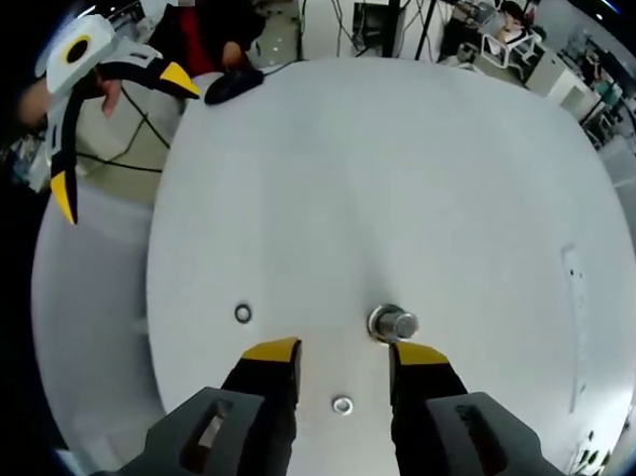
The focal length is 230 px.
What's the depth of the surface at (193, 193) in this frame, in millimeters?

255 mm

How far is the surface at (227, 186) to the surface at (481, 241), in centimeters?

29.8 cm

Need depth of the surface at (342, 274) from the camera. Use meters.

0.209 m

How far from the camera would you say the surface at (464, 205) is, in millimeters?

225 mm

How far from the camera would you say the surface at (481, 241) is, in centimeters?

20.9 cm

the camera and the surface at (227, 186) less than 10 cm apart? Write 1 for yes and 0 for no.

0

